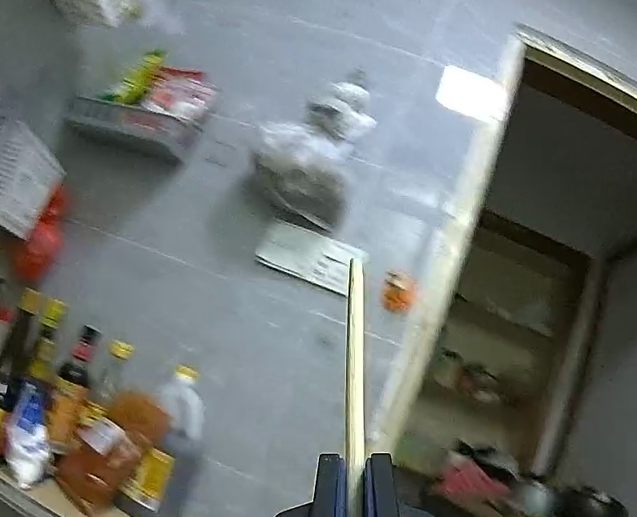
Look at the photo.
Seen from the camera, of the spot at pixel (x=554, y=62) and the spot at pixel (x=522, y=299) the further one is the spot at pixel (x=522, y=299).
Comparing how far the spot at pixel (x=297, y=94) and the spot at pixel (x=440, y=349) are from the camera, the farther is the spot at pixel (x=440, y=349).
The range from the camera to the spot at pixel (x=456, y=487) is 1668mm.
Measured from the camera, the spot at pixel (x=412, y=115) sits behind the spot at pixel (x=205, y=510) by 209mm.
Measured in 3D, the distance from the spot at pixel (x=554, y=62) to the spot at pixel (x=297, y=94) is 622mm.
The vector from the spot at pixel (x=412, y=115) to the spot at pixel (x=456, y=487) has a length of 1403mm.
